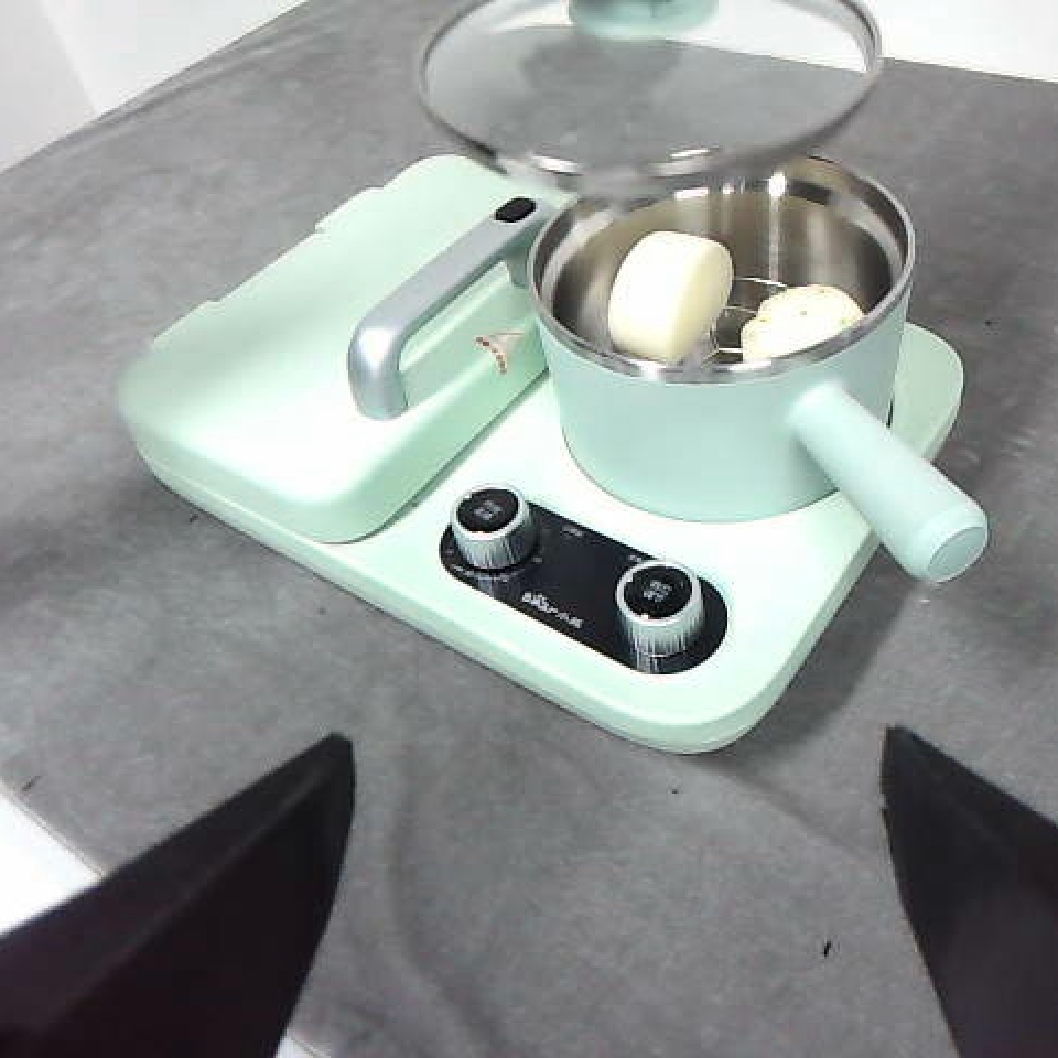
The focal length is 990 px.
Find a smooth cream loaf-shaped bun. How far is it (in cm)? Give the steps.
Position in the image: (671, 287)
Endpoints: (613, 283), (722, 310)
Span in the image = √((722 − 613)² + (310 − 283)²) = 112 px
True span ≈ 4.9 cm
Distance = focal length × true span / span in the image = 990 × 4.9 / 112 = 43.3 cm
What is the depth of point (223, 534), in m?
0.526
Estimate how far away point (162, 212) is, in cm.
76.1
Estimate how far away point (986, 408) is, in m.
0.522
